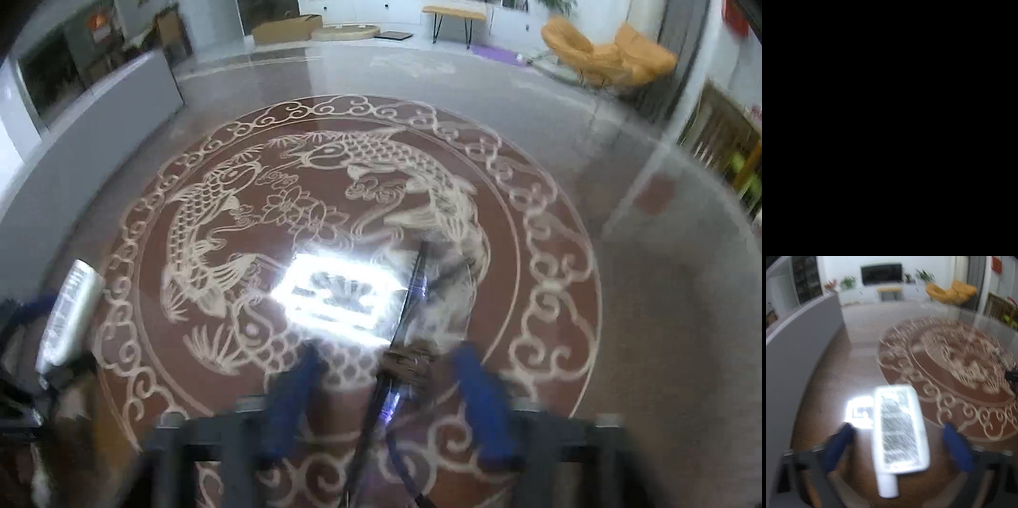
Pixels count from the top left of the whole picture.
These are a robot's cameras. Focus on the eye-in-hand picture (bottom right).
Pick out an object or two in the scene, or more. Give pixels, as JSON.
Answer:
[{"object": "flat white tube", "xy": [900, 428]}, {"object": "grey partition", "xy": [783, 364]}]

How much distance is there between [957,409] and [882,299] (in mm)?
2639

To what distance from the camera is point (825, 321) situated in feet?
0.579

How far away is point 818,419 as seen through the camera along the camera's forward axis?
9.4 centimetres

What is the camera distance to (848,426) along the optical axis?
3.40 inches

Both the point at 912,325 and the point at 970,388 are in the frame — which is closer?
the point at 970,388

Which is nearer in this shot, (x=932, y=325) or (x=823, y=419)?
(x=823, y=419)

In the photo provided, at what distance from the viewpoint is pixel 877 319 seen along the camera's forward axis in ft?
0.728

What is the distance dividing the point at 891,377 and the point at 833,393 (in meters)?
0.063

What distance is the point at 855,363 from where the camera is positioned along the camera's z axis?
0.137m

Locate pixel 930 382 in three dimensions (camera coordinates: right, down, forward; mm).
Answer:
(41, 1, 123)

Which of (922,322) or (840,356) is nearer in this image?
(840,356)

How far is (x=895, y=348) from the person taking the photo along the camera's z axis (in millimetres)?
156

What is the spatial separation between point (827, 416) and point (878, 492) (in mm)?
79

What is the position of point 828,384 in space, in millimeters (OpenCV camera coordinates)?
(-69, 2, 119)

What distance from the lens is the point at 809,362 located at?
0.472 ft

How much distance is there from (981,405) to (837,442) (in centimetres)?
14.1

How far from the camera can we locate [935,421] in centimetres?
9.4
